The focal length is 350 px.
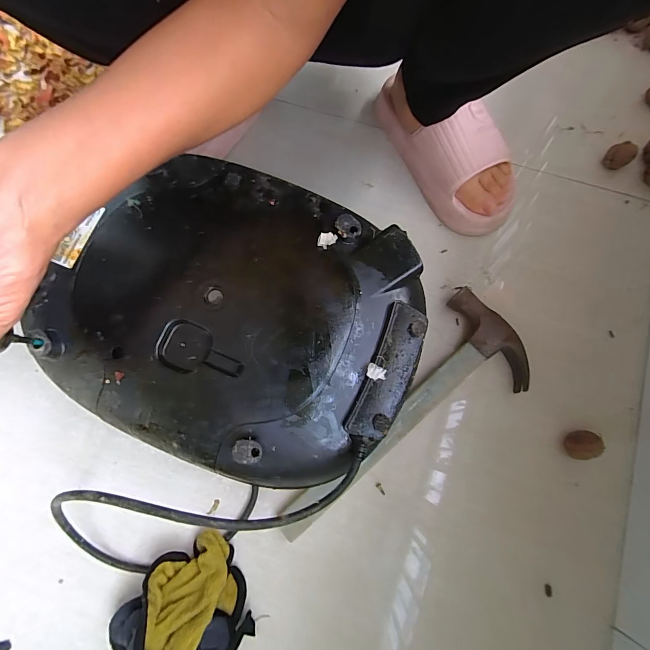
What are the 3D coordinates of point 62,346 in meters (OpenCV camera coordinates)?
(-0.230, 0.019, 0.308)

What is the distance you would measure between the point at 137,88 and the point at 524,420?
0.453 meters

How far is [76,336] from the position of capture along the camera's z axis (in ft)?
1.002

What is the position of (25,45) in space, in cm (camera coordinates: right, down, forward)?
(-50.2, -46.8, 58.8)

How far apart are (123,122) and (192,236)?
11.6 centimetres

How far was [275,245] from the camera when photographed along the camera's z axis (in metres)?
0.322

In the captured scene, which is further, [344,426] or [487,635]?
[487,635]

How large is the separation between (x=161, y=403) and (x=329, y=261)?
0.191 m

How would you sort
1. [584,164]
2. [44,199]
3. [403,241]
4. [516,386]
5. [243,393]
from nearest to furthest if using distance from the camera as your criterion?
[44,199], [243,393], [403,241], [516,386], [584,164]

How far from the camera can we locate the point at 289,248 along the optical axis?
1.058ft

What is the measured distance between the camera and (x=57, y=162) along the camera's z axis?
0.684ft

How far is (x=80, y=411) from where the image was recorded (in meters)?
0.411

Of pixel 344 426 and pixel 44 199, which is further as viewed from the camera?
pixel 344 426

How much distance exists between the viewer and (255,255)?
12.54 inches

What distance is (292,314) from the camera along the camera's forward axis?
1.013 ft

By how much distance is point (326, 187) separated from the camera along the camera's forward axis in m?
0.531

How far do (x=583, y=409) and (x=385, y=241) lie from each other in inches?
11.32

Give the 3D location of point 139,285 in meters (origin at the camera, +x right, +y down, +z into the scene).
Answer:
(-0.167, -0.035, 0.314)

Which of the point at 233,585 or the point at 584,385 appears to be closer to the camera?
the point at 233,585

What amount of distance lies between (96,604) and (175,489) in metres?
0.125

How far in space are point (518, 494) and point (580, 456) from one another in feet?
0.237

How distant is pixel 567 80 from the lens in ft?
1.739

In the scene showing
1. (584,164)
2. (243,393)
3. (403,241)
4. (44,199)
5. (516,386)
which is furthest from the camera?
(584,164)
